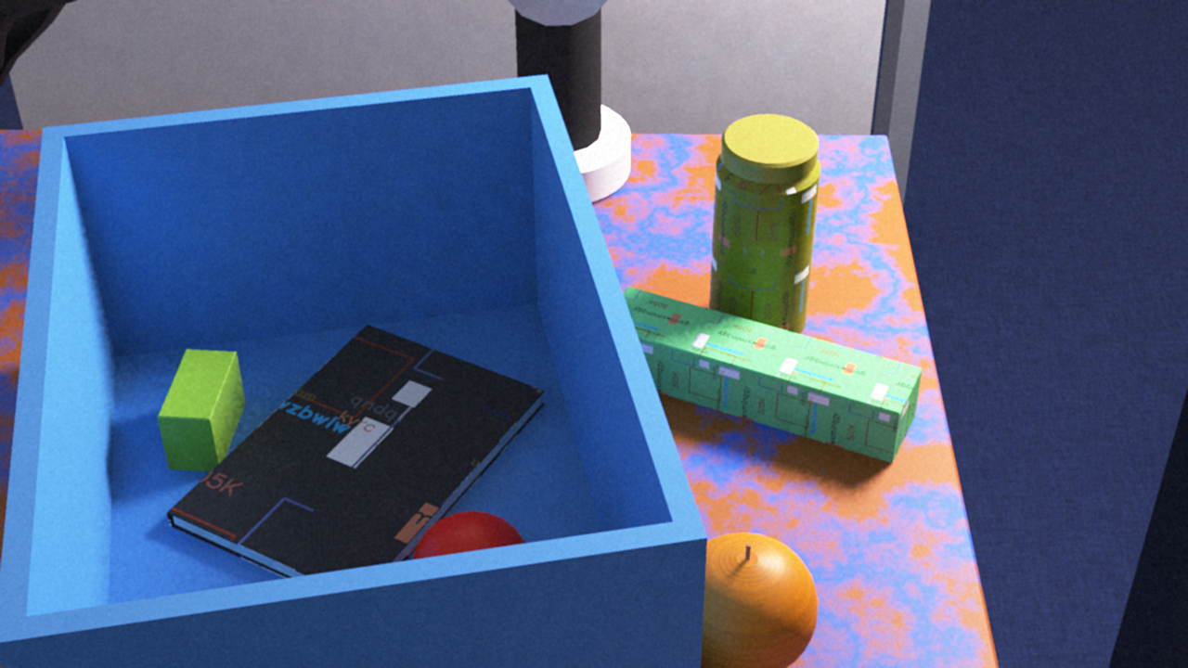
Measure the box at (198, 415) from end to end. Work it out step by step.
Physical span ~ 7.5 cm
Endpoints: (179, 469), (222, 352)
Span in pixels = sqrt((222 - 179)**2 + (469 - 352)**2) = 125 px
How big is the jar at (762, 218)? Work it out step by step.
Physical span ~ 13.1 cm
Endpoints: (753, 321), (773, 115)
Span in pixels = sqrt((773 - 753)**2 + (321 - 115)**2) = 207 px
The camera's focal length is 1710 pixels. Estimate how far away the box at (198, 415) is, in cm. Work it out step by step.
Distance = focal length * physical span / span in pixels = 1710 * 7.5 / 125 = 102.6 cm
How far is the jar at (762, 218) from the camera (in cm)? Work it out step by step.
Distance = focal length * physical span / span in pixels = 1710 * 13.1 / 207 = 108.2 cm
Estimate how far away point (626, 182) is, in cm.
125.9
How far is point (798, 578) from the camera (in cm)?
87.0
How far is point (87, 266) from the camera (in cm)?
102.6
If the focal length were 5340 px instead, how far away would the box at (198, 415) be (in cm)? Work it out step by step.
Distance = focal length * physical span / span in pixels = 5340 * 7.5 / 125 = 320.4 cm
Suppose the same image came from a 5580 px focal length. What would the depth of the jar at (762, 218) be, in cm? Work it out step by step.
Distance = focal length * physical span / span in pixels = 5580 * 13.1 / 207 = 353.1 cm
